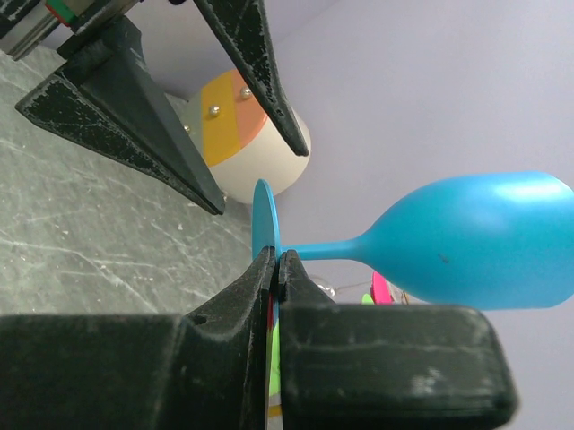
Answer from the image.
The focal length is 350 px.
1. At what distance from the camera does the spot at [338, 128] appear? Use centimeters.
80.9cm
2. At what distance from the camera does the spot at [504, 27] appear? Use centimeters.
66.2cm
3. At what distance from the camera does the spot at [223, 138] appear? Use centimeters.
65.2cm
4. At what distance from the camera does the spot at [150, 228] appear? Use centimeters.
59.8cm
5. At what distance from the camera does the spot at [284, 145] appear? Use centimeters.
67.4cm
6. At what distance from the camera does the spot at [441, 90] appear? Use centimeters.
71.4cm
